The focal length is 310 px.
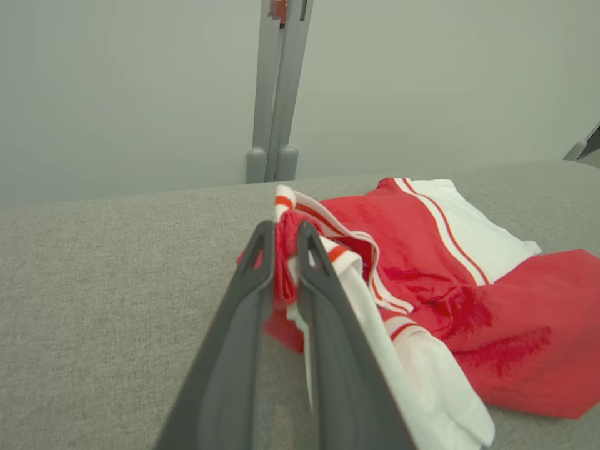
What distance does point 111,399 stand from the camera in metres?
0.154

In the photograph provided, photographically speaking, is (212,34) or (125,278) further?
(212,34)

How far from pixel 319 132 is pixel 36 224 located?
500 millimetres

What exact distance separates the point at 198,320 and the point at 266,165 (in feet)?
1.524

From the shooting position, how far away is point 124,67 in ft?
1.351

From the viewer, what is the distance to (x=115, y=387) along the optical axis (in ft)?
0.519

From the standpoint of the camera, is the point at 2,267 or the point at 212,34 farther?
the point at 212,34

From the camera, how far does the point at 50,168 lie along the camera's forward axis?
475 millimetres

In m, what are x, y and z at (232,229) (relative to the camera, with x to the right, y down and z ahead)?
(-0.058, 0.003, 0.260)

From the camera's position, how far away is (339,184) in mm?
347

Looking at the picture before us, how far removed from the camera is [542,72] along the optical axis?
2.266 feet

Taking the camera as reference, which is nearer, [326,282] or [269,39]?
[326,282]

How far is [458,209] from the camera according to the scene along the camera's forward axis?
0.947 ft

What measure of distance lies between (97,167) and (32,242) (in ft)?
1.126

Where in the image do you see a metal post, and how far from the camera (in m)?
[281,95], 0.532 m

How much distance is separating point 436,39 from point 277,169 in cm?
37.9

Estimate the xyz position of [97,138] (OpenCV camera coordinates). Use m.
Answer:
(-0.336, -0.145, 0.469)

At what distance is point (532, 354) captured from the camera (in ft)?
0.594
